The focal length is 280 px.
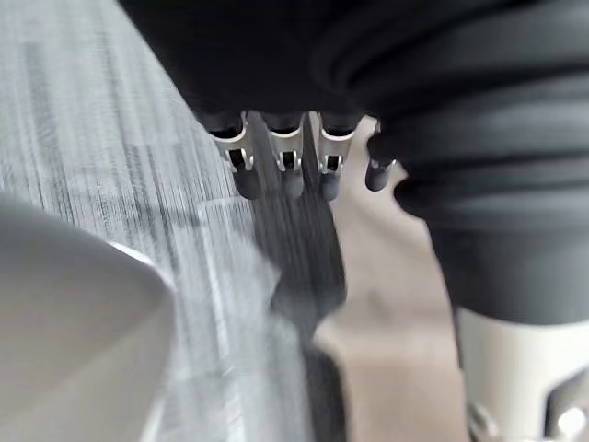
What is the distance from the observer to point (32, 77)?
23.57 inches

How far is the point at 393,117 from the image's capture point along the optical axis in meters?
0.064

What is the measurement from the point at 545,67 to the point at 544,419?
0.084 meters

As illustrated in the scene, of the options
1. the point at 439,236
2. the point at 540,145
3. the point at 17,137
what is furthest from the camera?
the point at 17,137

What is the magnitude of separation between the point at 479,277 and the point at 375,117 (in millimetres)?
47

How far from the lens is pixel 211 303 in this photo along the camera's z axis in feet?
1.887

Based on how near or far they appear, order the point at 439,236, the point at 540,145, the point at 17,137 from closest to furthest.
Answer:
the point at 540,145
the point at 439,236
the point at 17,137

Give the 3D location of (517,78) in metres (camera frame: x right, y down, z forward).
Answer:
(0.037, -0.026, 0.047)

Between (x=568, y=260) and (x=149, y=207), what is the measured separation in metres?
0.658

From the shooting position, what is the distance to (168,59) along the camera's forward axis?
0.240 ft

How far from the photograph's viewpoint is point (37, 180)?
0.571m

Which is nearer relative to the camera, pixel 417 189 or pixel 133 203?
pixel 417 189

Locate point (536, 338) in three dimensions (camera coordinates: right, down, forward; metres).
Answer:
(0.057, 0.027, 0.068)

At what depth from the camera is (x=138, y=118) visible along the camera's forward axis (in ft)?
1.996

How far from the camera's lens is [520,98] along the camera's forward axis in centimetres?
4.9

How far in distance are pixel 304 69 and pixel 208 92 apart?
0.032 m

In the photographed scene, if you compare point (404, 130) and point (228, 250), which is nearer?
point (404, 130)

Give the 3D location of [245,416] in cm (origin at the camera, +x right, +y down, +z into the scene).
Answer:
(-11.5, 37.6, 56.2)

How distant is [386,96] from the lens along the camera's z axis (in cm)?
6.0

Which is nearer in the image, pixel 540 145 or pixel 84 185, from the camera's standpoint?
pixel 540 145

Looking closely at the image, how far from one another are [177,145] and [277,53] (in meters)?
0.626

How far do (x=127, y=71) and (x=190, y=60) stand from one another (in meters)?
0.718

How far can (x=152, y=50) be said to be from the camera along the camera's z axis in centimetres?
7.3
